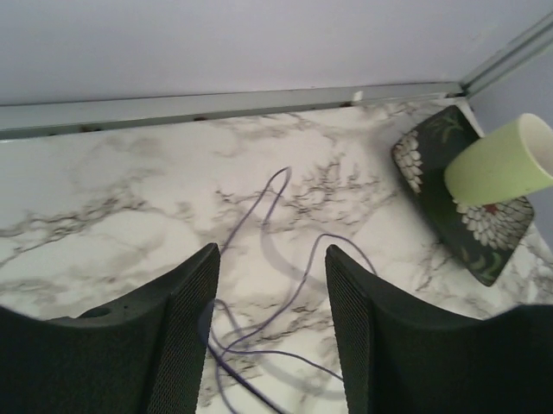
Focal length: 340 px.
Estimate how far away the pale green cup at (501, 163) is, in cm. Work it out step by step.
True span: about 7.8 cm
Opposite edges: (490, 133), (514, 198)
Span in pixels = sqrt((514 - 490)^2 + (198 - 133)^2) = 69 px
Distance = focal length * true span / span in pixels = 340 * 7.8 / 69 = 38.4 cm
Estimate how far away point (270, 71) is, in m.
0.363
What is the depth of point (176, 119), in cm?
31.5
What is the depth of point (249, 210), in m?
0.305
